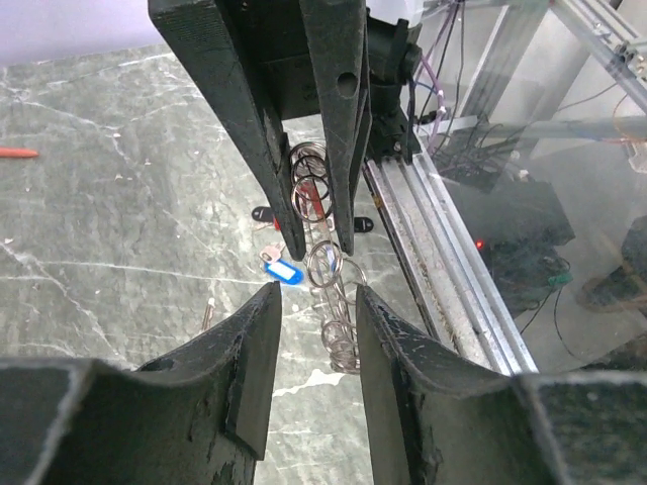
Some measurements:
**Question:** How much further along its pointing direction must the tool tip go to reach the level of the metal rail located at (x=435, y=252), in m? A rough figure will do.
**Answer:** 0.23 meters

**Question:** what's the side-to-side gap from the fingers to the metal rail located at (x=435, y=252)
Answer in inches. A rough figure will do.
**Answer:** right: 5 inches

